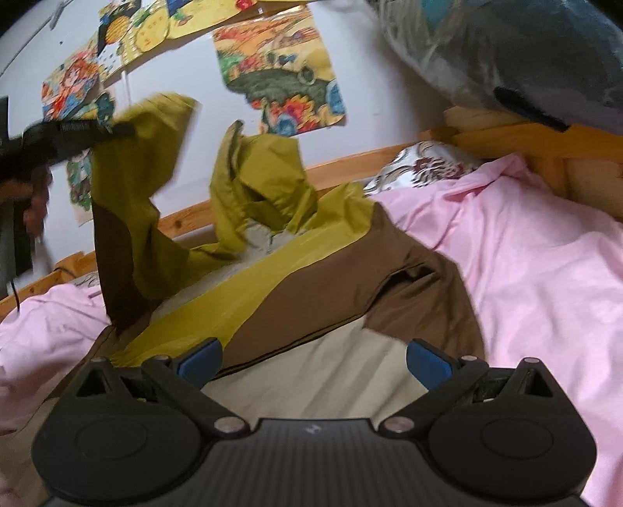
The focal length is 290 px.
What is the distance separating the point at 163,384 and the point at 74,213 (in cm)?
94.3

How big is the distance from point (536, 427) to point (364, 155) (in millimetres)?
596

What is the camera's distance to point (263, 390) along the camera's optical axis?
0.26m

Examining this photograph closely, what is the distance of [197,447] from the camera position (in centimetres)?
4.5

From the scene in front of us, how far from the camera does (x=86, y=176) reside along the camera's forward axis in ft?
2.05

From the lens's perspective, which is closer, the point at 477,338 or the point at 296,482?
the point at 296,482

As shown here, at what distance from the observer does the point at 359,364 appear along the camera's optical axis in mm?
215

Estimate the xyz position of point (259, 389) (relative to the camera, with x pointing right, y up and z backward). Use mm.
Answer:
(-53, -114, -259)

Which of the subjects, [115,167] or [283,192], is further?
[283,192]

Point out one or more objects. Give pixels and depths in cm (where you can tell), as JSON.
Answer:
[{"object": "wooden bed rail", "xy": [343, 166], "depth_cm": 57.6}, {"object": "pink bedsheet", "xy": [545, 254], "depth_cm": 22.2}, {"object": "floral pillow", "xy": [421, 164], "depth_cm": 42.6}, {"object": "sleeve", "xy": [129, 218]}]

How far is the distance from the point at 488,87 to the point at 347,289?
1.012 feet

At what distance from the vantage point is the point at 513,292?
20.9 cm

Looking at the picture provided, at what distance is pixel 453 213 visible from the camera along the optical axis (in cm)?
31.7

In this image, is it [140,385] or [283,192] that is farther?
[283,192]

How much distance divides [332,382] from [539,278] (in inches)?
8.13

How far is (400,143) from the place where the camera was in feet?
2.05

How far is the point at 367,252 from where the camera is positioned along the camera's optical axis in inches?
13.72

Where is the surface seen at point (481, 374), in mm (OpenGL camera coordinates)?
(50, -31, -72)
